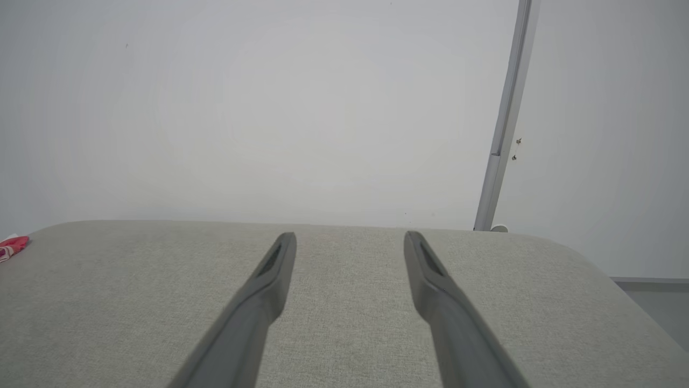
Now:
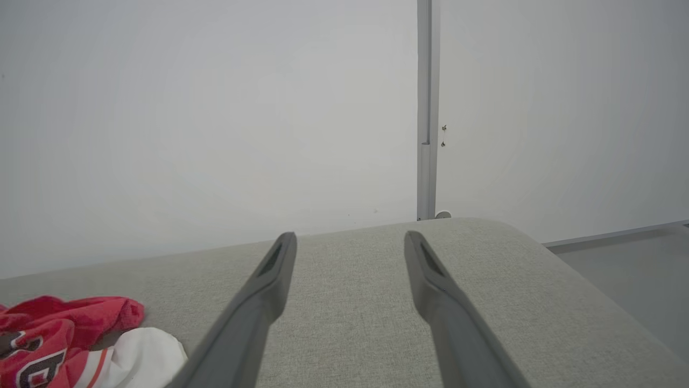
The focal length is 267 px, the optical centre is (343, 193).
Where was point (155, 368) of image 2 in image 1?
hidden
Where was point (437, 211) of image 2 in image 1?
[494, 224]
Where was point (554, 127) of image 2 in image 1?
[638, 158]
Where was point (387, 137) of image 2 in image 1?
[459, 143]
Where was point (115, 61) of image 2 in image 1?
[222, 40]
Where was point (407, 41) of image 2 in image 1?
[498, 50]
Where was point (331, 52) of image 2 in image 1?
[419, 53]
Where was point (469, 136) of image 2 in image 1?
[543, 153]
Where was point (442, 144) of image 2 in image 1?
[513, 158]
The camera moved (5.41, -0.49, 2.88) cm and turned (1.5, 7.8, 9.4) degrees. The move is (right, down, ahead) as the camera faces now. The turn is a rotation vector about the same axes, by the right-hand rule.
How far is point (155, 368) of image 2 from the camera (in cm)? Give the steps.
Match in image 1: hidden, so can't triangulate
Depth ≈ 23.9 cm
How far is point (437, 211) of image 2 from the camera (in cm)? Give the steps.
Match in image 1: (494, 224)
Lens distortion: small
With the camera's turn undone = (494, 224) rotated by (-1.5, -7.8, -9.4) degrees = (453, 208)
Disparity in x = 453 - 437 = 16 px
Pixels from centre = 453 - 343 = 110 px
Depth = (focal length * move right - pixels from centre * move ahead) / disparity = (267 * 5.41 - 110 * 2.88) / 16 = (1444.47 - 316.8) / 16 = 1127.67 / 16 = 70.5 cm
